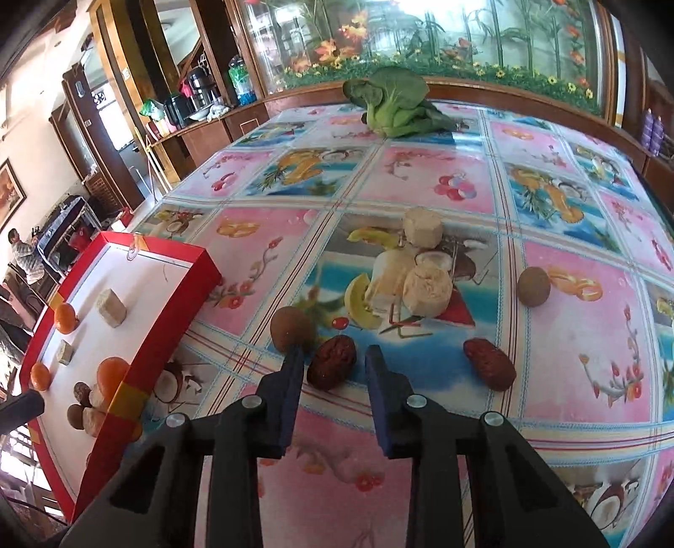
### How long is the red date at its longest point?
~1.1 in

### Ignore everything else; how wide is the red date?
~0.8 in

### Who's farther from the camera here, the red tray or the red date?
the red tray

